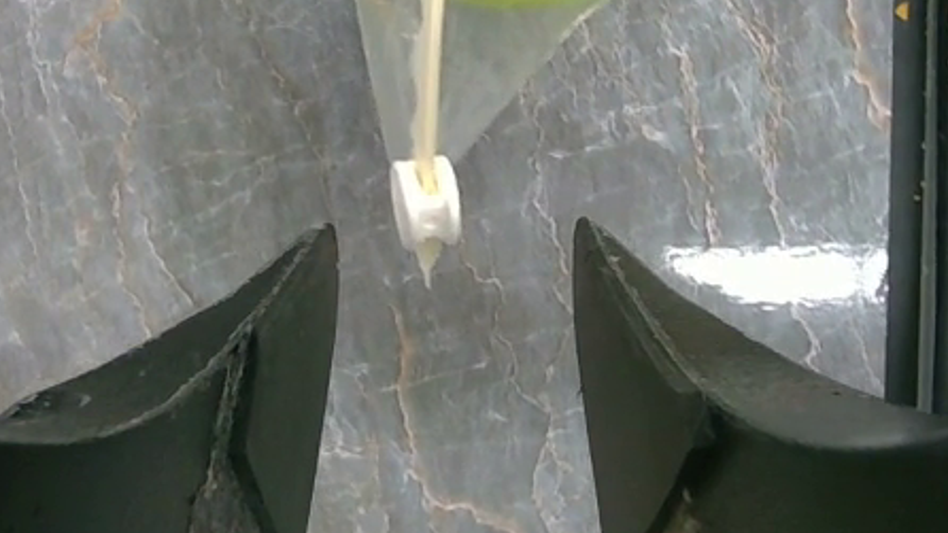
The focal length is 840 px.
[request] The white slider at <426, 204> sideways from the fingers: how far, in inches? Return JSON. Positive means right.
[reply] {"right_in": -0.2}
